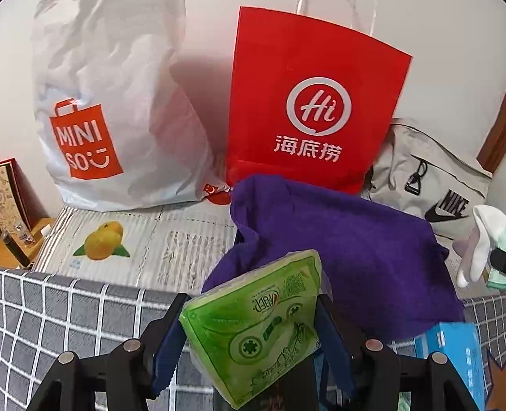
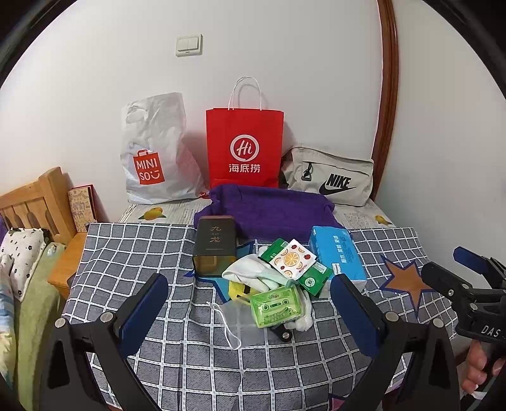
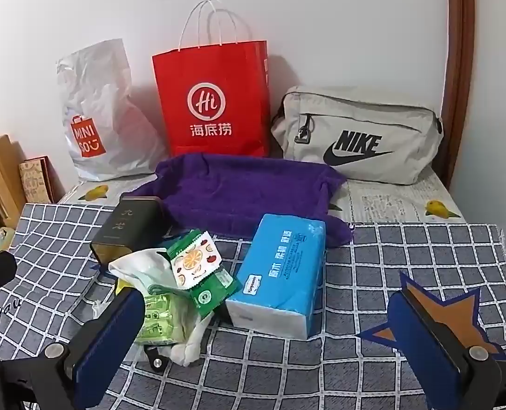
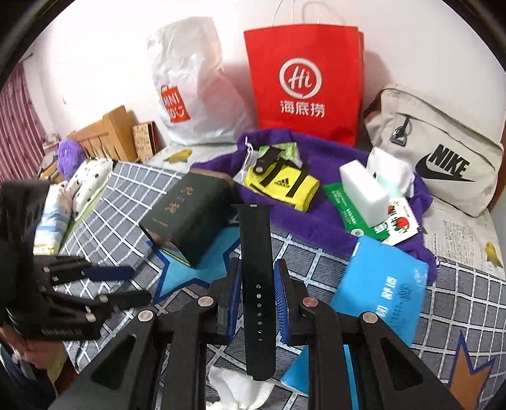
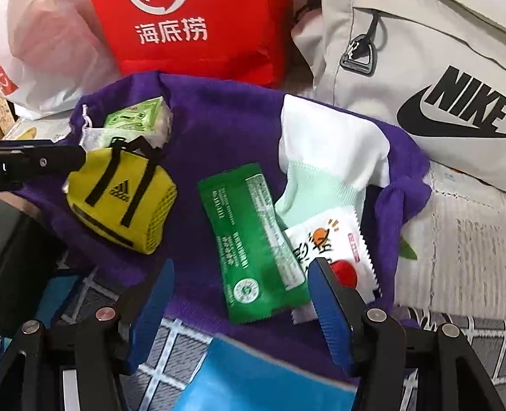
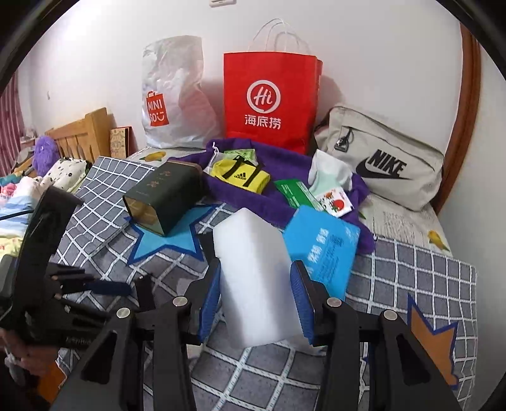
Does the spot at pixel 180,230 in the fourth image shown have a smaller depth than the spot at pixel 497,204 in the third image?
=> Yes.
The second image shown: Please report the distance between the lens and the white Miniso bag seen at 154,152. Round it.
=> 44 centimetres.
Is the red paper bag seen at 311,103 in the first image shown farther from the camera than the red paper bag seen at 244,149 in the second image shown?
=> No.
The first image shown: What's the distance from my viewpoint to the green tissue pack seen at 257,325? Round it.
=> 9 centimetres.
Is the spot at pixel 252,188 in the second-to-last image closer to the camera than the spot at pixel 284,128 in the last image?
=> Yes.
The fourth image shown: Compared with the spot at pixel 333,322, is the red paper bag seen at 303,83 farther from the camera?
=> Yes.
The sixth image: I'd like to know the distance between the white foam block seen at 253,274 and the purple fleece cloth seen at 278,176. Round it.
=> 32 centimetres.
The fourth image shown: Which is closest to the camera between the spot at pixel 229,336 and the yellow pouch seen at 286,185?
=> The spot at pixel 229,336.
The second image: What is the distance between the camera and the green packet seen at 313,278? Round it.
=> 31 centimetres.
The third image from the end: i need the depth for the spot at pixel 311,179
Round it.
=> 28 centimetres.
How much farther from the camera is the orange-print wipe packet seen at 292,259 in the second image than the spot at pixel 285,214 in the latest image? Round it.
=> 5 centimetres.
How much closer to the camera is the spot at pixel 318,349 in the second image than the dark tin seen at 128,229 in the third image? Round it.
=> 15 centimetres.
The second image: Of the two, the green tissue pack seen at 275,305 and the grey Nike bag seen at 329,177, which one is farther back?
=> The grey Nike bag.
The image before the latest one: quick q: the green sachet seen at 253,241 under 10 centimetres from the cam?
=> No.
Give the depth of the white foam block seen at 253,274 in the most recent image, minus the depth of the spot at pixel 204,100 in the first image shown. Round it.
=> -26 centimetres.
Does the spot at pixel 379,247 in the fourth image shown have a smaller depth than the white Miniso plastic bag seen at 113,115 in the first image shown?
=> Yes.
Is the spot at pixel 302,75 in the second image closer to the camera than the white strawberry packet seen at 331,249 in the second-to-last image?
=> No.
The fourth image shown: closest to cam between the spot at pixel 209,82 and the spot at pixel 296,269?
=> The spot at pixel 296,269.
